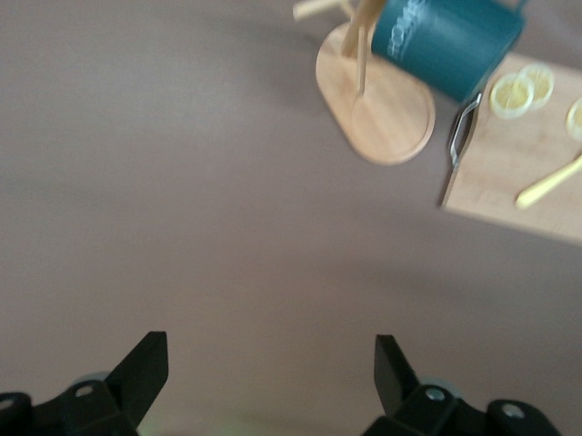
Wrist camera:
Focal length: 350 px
Tell me the distance from the viewpoint to pixel (523, 49).
[a] 6.0 cm
[b] 51.3 cm
[c] 25.1 cm
[d] 12.3 cm
=> b
So how far is pixel (20, 176) from pixel (252, 68)?
[a] 88.4 cm
[b] 40.7 cm
=> b
Depth difference? pixel (78, 374) vs. pixel (252, 68).
[a] 6.7 cm
[b] 9.9 cm
[c] 21.5 cm
[d] 14.6 cm
=> b
What distance separates pixel (20, 176) from the camera?
[a] 220.9 cm
[b] 439.8 cm
[c] 111.0 cm
[d] 55.7 cm
=> d
Estimate the depth separation of pixel (258, 341) relative to pixel (387, 408).
[a] 8.0 cm
[b] 26.5 cm
[c] 14.6 cm
[d] 48.3 cm
=> d
Let me know the depth of pixel (425, 184).
[a] 28.5 cm
[b] 56.2 cm
=> b
Please determine how far apart pixel (258, 341) and pixel (387, 408) are.
[a] 51.2 cm
[b] 227.5 cm
[c] 107.9 cm
[d] 24.3 cm
=> a
